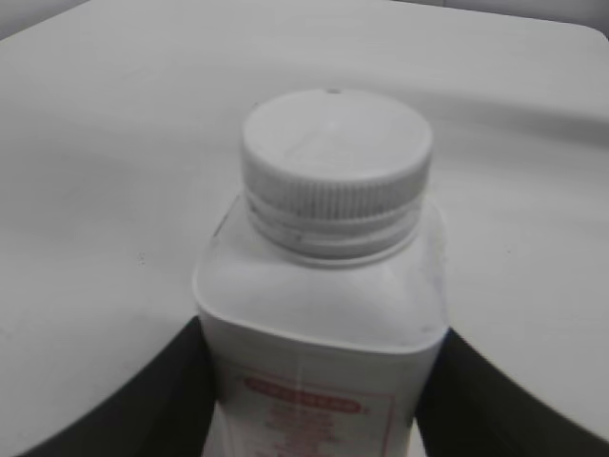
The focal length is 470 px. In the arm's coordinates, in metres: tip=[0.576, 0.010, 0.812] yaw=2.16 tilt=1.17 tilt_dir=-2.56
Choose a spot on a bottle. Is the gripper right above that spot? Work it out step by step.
Bottle: at (324, 333)
Going straight down, the gripper lands at: (315, 351)
Offset right in the image ~ 0.000 m
Offset up in the image ~ -0.012 m, ignoring height (the point only appears above the landing spot because of the viewpoint)
Image right, in the arm's axes = (cos(yaw), sin(yaw)) = (cos(2.16), sin(2.16)) = (-0.556, 0.831)
Image up, in the arm's axes = (-sin(yaw), cos(yaw)) = (-0.831, -0.556)
Move = offset right * image right + offset up * image up = 0.000 * (-0.556, 0.831) + (-0.012) * (-0.831, -0.556) = (0.010, 0.007) m
New position = tip + move = (0.576, 0.010) + (0.010, 0.007) = (0.586, 0.017) m
Length of the move = sqrt(0.010**2 + 0.007**2) = 0.012 m
Lined up (within 0.02 m)? 0.012 < 0.02, so yes
